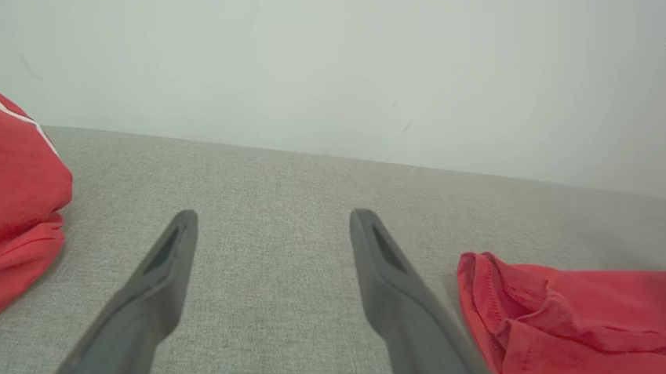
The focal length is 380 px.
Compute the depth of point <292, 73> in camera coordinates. I'd say 0.565 meters.
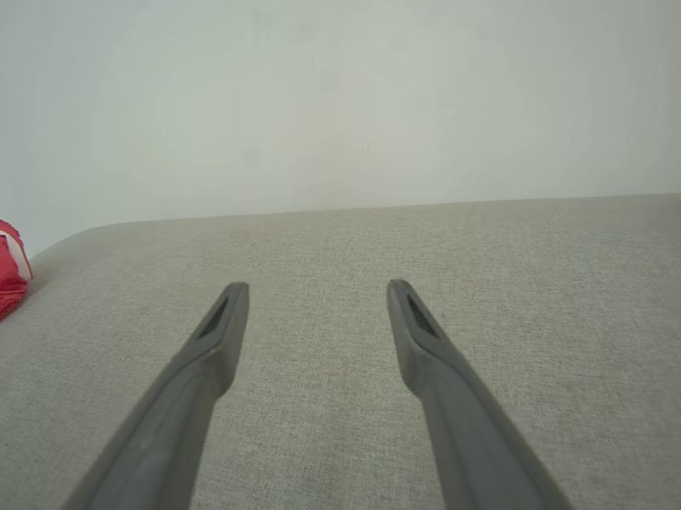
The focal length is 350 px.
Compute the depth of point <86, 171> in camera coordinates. I'd say 0.739 meters.
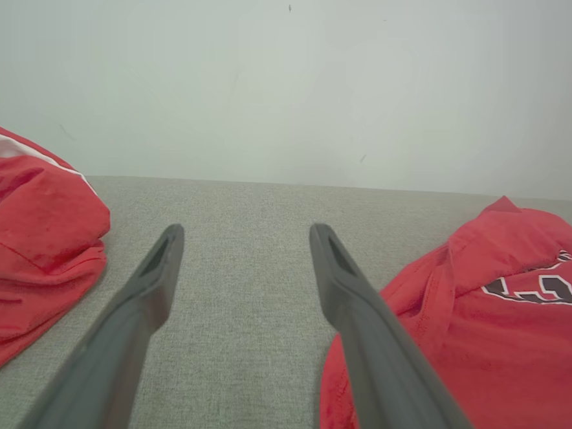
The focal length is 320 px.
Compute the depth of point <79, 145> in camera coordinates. I'd say 0.548 meters.
